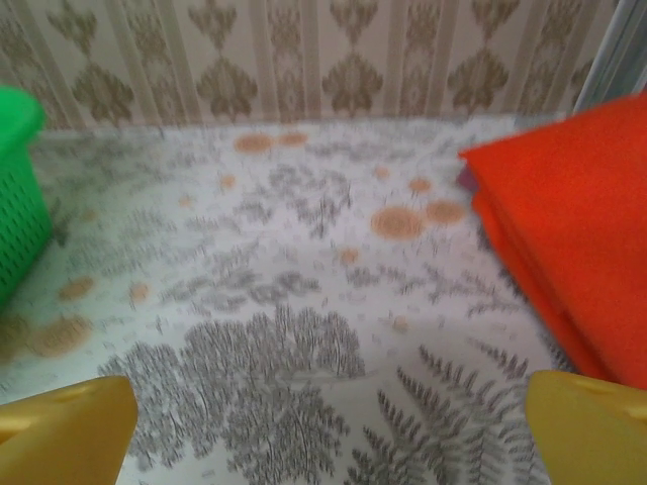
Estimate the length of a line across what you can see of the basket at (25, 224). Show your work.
Actual size ≈ 12.4 cm
Edges: (25, 93), (25, 274)
Size in the image = 274 - 93 = 181 px
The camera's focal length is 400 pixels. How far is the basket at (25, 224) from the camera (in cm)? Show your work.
Distance = focal length * actual size / size in the image = 400 * 12.4 / 181 = 27.4 cm
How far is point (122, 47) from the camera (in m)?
0.41
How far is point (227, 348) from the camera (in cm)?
23.3
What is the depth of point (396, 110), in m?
0.46
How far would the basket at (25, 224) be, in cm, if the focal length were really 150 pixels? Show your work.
Distance = focal length * actual size / size in the image = 150 * 12.4 / 181 = 10.3 cm
